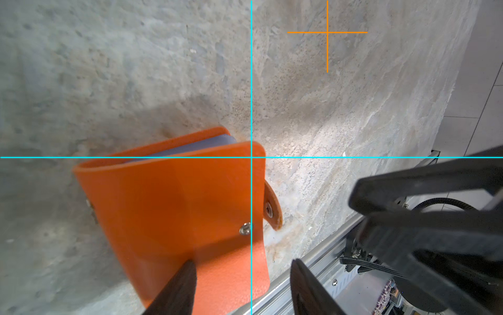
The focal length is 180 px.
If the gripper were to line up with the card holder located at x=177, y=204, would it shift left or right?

Aligning the TCP with the card holder located at x=177, y=204 requires a shift to the left.

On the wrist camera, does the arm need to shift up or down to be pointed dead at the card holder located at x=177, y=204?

As shown by the wrist cam, the gripper reaches the card holder located at x=177, y=204 in aim by moving up.

